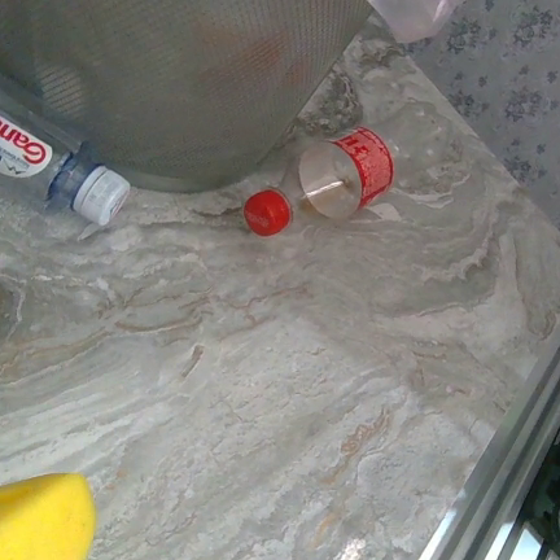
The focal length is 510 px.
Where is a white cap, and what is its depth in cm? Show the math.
Pixel: (103, 193)
Edges: (87, 217), (116, 173)
Size in pixels = √((116 − 87)² + (217 − 173)²) = 53 px
Real size ≈ 3.1 cm
Distance = focal length × real size / size in pixels = 510 × 3.1 / 53 = 29.8 cm
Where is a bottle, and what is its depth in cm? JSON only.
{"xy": [34, 156], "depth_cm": 26.8}
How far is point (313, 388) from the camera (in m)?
0.351
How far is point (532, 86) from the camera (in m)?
0.626
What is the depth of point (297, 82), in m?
0.317
